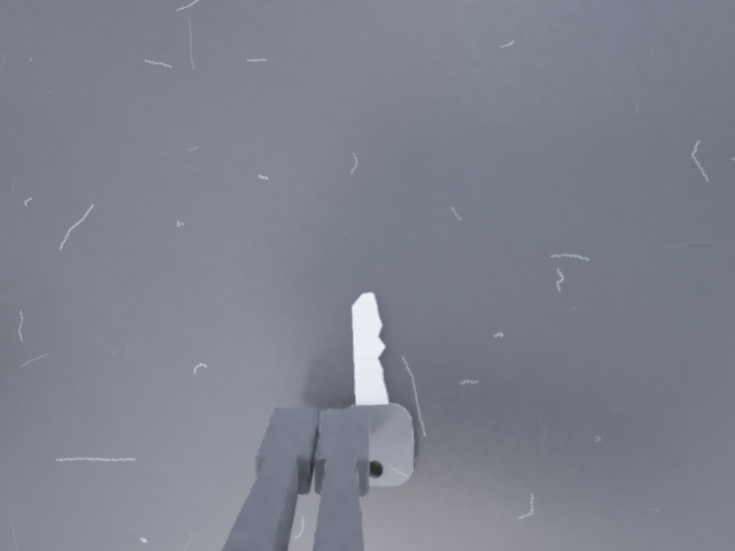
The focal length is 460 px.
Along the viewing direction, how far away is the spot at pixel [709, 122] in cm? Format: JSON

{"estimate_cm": 11.1}

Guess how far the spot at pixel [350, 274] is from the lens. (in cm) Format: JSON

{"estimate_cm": 12.2}

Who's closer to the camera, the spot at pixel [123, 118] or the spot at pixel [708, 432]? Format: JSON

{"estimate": "spot at pixel [708, 432]"}

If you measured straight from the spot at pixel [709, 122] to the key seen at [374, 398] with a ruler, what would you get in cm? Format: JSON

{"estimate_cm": 10.4}

